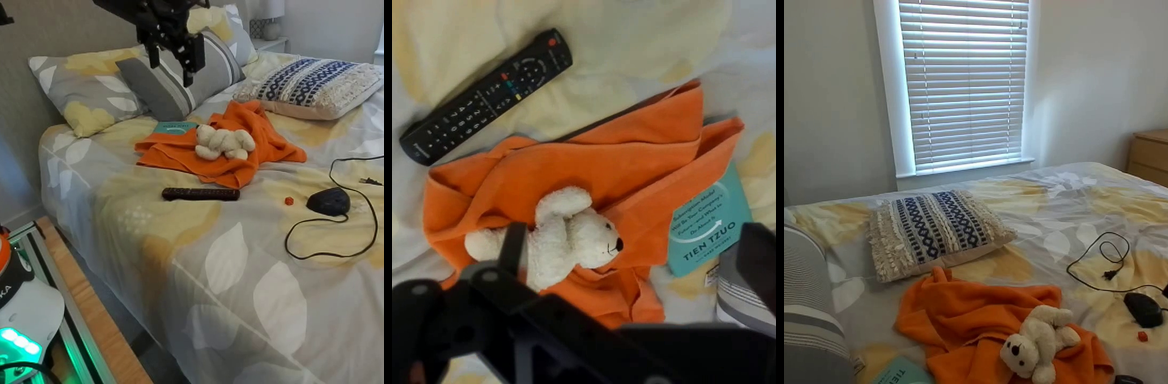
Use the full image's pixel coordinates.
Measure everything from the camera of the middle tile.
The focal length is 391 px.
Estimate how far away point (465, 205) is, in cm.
47.1
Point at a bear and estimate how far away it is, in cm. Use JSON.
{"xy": [553, 243], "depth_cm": 45.5}
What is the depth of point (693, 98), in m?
0.506
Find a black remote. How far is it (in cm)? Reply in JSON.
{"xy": [487, 98], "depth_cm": 44.0}
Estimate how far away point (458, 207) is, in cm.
46.6
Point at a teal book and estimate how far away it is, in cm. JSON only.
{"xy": [710, 224], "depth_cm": 63.0}
